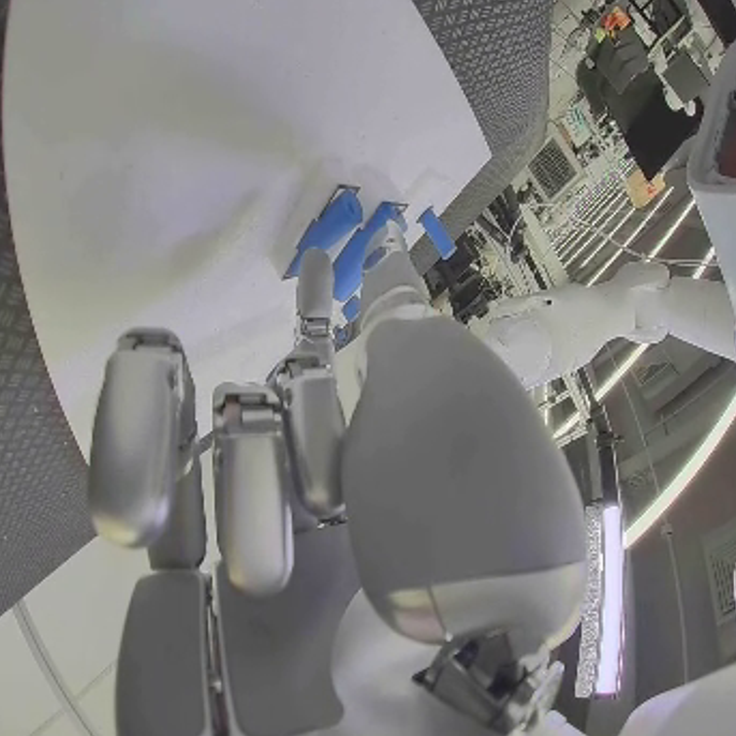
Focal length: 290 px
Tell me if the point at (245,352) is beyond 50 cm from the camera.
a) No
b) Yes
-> a) No
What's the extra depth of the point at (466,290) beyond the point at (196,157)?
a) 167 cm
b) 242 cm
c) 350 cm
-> a) 167 cm
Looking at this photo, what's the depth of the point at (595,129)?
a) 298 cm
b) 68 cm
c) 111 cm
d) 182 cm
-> d) 182 cm
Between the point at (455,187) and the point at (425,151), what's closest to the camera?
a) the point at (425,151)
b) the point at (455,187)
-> a) the point at (425,151)
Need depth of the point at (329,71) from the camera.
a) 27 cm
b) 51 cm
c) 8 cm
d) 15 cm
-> c) 8 cm
